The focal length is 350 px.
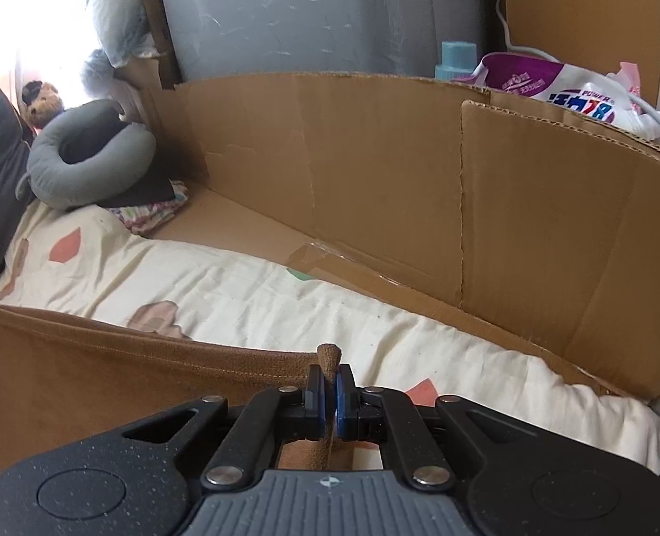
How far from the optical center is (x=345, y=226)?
40.9cm

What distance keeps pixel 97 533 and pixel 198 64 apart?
23.97 inches

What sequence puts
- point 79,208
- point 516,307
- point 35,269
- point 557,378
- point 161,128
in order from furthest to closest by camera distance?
point 161,128, point 79,208, point 35,269, point 516,307, point 557,378

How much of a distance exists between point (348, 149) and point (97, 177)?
44.3 centimetres

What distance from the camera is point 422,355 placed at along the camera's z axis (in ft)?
0.943

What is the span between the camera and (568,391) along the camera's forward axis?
0.217 metres

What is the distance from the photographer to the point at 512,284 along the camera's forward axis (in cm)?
26.9

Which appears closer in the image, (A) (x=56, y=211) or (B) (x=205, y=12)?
(B) (x=205, y=12)

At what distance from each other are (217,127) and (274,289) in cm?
29.6

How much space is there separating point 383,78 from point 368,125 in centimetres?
5.0

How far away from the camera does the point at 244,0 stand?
0.346 metres

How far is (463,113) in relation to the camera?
200 millimetres

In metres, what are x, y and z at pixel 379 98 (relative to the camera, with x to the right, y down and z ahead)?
(0.042, -0.148, 0.280)

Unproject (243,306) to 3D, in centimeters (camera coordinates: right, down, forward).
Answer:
(-9.1, 4.0, 36.3)

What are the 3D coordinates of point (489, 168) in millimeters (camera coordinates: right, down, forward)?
(107, -68, 215)

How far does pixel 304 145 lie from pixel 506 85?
0.749 feet

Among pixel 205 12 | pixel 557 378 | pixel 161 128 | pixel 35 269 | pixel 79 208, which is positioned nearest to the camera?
pixel 557 378

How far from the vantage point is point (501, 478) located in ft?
0.161

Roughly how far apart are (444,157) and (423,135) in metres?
0.025

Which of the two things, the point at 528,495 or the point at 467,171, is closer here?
the point at 528,495

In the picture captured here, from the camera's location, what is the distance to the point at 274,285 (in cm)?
38.4

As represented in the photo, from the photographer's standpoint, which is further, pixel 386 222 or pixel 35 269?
pixel 35 269

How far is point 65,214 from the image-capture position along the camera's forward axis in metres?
0.495
